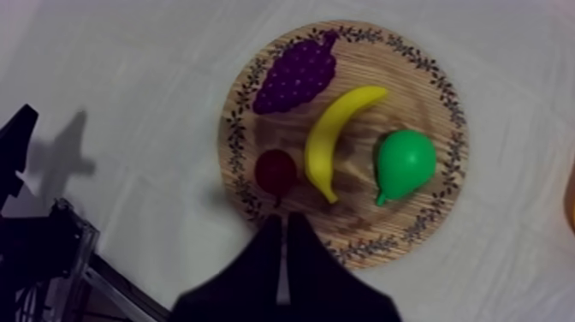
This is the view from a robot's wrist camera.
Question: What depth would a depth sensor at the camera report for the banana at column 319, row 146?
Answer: 0.364 metres

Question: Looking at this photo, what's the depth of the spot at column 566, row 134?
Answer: 0.369 metres

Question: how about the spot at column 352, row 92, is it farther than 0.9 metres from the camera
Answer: no

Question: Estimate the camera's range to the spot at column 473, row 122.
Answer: 0.383 metres

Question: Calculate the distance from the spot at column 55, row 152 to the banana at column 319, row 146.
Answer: 0.423 metres

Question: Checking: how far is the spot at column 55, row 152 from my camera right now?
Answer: 0.436 metres

